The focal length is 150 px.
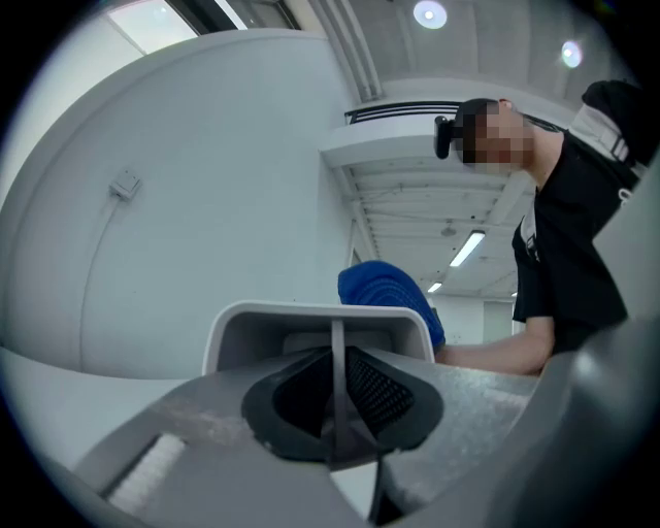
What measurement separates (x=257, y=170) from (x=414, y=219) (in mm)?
2091

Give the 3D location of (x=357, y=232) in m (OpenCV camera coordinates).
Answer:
(0.336, -0.548, 2.321)

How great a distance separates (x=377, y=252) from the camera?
3243 mm

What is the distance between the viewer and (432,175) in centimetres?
136.5

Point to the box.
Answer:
(320, 322)

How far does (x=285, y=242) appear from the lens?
0.918 metres

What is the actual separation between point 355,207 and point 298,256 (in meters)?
1.190

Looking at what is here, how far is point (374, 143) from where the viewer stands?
3.363 ft

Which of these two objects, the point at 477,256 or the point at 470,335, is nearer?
the point at 477,256

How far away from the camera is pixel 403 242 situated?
2.704 metres

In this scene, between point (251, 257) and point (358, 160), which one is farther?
point (358, 160)

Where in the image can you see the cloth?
[390,295]

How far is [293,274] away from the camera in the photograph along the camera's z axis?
1.014 metres

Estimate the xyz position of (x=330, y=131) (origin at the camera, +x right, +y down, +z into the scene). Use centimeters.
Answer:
(-4.7, -136.3, 125.3)

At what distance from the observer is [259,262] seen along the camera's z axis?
2.472ft

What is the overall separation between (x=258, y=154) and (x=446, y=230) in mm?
1951

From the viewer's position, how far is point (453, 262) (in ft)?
7.402

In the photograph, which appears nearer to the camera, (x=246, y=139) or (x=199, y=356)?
(x=199, y=356)

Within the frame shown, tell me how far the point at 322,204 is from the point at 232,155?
0.836 meters
